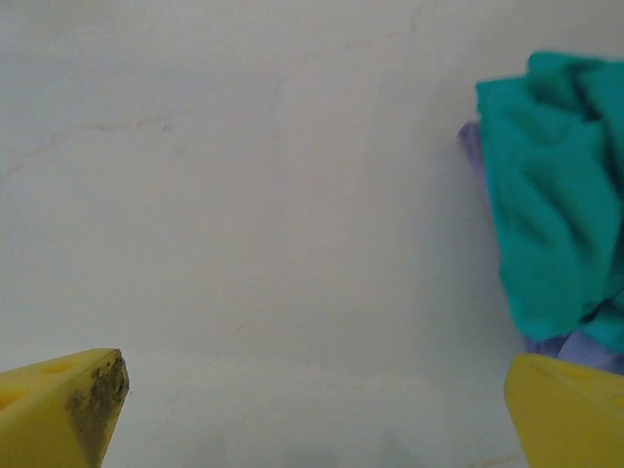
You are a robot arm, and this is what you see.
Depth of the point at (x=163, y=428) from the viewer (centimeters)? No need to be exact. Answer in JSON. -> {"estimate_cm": 15}
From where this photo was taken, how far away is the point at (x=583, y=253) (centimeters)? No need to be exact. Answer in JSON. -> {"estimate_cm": 13}
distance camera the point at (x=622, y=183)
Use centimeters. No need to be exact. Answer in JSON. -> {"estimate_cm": 14}
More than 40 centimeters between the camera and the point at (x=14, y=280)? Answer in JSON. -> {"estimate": false}
